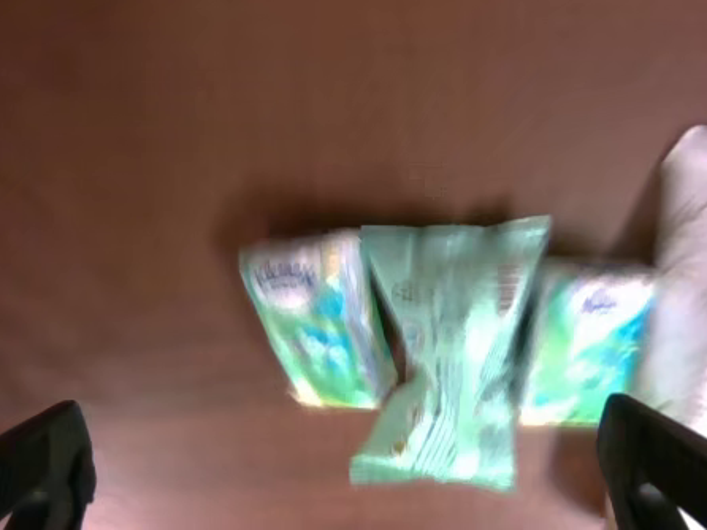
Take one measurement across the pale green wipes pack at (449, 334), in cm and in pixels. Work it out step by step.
Real size ≈ 11.2 cm
Endpoints: (443, 481), (455, 225)
Apparent size = sqrt((455 - 443)^2 + (481 - 225)^2) = 256 px
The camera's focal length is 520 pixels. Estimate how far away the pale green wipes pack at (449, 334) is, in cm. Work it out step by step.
Distance from the camera = focal length * real size / apparent size = 520 * 11.2 / 256 = 22.8 cm
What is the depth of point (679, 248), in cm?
22.9
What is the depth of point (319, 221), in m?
0.243
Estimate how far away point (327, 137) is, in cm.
23.5
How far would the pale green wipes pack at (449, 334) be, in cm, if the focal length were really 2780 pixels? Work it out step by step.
Distance from the camera = focal length * real size / apparent size = 2780 * 11.2 / 256 = 121.6 cm
